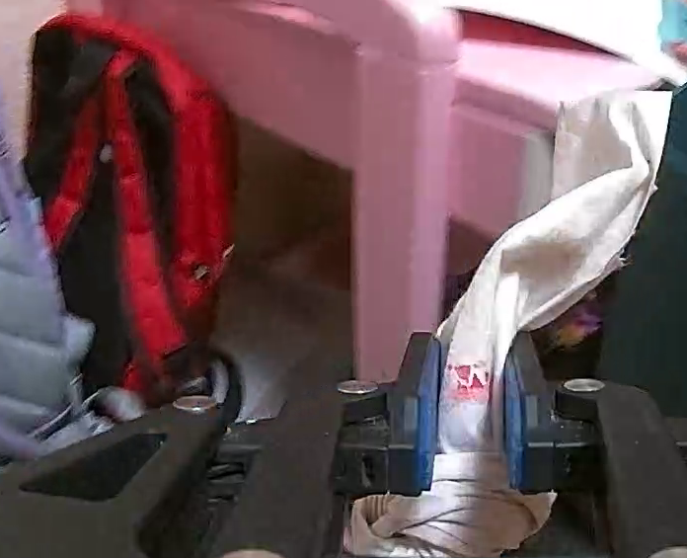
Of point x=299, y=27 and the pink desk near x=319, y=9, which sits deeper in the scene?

point x=299, y=27

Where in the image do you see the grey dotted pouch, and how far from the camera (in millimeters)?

not in frame

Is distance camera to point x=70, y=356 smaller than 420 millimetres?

no

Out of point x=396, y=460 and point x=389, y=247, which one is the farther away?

point x=389, y=247

